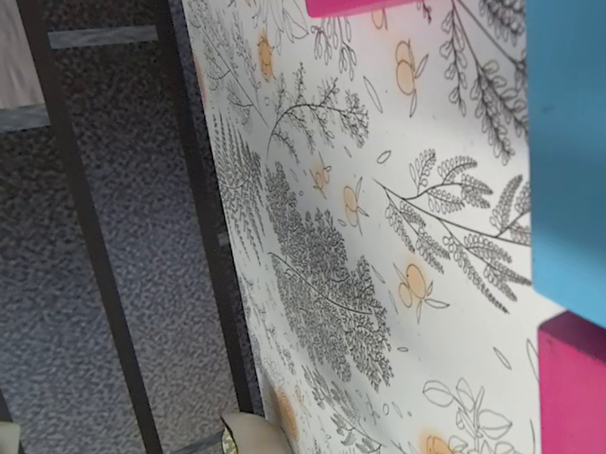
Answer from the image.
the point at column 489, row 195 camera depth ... 12.9 cm.
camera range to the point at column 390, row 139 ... 17.1 cm.
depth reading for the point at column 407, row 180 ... 16.7 cm.
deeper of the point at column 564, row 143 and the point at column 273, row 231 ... The point at column 273, row 231.
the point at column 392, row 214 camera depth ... 18.2 cm.
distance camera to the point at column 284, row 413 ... 43.8 cm.
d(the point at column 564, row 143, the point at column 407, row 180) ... 8.3 cm.
